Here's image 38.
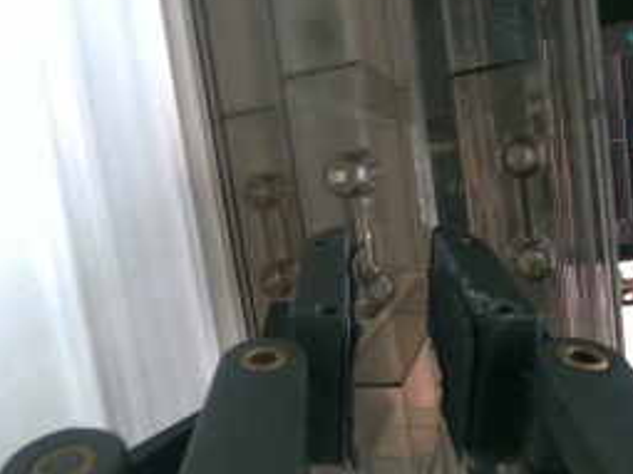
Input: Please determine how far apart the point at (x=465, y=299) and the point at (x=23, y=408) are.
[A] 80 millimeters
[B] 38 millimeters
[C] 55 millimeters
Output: A
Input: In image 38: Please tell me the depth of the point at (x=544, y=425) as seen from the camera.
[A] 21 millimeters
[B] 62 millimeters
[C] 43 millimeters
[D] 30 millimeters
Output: B
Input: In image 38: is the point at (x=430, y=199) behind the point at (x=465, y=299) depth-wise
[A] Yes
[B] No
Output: A
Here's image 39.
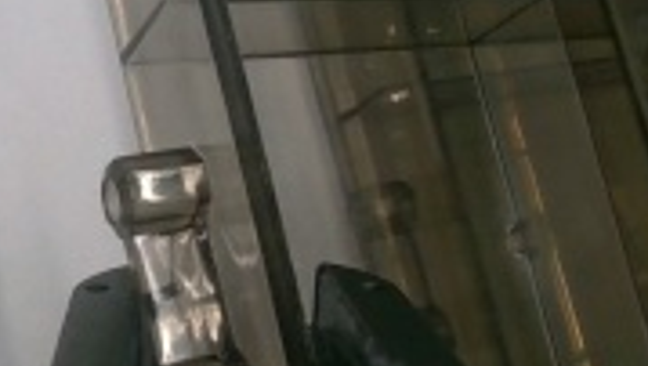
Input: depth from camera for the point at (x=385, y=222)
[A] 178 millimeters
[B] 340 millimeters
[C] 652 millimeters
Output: A
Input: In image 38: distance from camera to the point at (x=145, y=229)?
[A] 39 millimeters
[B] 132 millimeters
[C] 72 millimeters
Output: B
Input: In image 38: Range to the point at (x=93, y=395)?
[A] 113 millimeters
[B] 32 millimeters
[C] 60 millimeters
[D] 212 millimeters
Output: A
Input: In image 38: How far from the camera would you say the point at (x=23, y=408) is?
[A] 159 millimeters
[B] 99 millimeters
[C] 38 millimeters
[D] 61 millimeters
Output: B
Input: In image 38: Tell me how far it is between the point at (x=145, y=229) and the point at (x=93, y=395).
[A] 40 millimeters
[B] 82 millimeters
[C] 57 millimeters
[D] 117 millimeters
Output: A
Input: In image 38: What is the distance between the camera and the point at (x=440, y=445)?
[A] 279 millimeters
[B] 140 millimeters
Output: B
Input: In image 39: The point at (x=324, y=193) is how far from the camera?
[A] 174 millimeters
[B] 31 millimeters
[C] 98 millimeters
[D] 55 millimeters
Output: A
